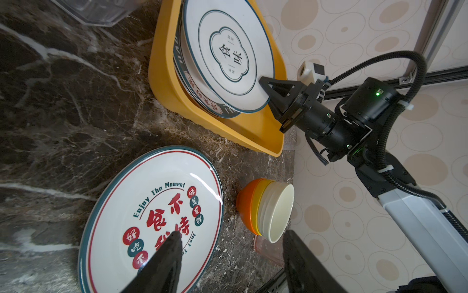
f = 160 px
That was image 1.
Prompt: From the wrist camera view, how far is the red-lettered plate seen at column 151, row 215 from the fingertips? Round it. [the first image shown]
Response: 15cm

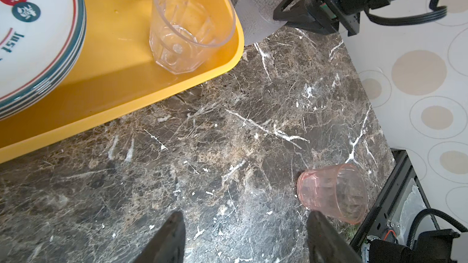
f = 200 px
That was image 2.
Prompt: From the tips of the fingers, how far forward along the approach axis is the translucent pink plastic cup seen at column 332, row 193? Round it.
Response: 14cm

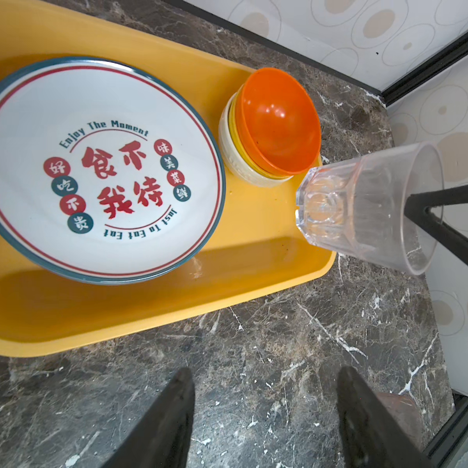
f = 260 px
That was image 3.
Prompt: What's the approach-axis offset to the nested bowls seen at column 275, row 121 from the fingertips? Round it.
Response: 29cm

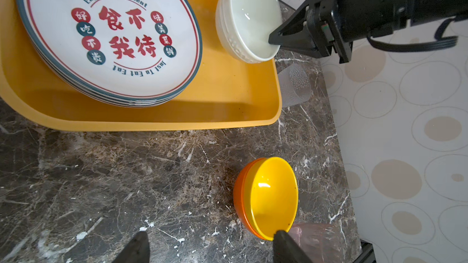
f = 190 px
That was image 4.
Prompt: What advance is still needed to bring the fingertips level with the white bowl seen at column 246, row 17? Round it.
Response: 28cm

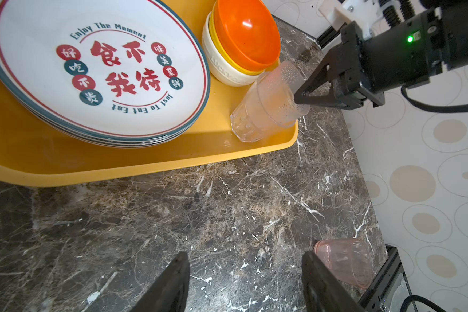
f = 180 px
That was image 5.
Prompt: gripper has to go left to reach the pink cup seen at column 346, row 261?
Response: no

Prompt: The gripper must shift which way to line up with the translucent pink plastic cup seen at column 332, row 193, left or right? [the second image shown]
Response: right

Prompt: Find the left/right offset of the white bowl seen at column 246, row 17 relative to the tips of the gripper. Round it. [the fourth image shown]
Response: right 6cm

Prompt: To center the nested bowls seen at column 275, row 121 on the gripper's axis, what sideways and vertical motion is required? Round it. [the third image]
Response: right 2cm, up 6cm

